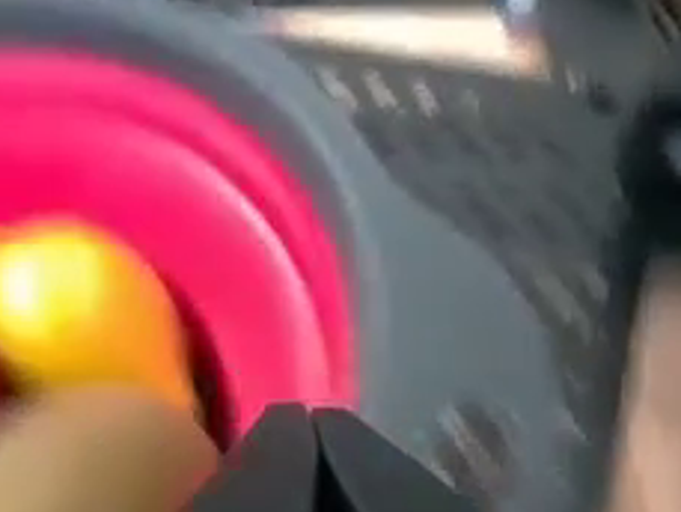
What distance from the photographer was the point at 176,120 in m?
0.202

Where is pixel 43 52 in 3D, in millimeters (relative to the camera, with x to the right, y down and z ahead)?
(-66, -45, 209)

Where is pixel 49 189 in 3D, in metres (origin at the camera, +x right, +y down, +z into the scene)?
(-0.067, -0.015, 0.216)

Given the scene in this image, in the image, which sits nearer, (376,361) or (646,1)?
(376,361)

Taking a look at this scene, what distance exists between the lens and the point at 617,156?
0.294 metres

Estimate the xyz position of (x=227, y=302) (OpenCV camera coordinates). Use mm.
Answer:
(-24, 10, 202)

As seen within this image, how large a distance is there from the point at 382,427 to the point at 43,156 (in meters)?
0.118

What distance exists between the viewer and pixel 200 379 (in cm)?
20.8

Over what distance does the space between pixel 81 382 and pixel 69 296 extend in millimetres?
18

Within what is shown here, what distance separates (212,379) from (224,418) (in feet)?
0.035

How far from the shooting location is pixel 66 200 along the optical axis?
216 millimetres

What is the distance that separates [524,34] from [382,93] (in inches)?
10.87

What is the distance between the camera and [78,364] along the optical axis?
0.634 feet

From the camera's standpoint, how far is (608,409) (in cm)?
23.9

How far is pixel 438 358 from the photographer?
146mm

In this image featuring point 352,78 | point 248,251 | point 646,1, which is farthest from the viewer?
point 646,1

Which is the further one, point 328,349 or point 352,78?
point 352,78

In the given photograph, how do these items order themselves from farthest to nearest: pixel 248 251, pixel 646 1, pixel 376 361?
pixel 646 1 > pixel 248 251 > pixel 376 361

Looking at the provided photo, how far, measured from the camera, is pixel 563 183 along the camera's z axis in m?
0.287

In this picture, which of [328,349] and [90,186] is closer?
[328,349]

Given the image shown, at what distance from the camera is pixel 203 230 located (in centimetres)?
20.5

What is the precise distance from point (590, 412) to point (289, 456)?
16.2cm
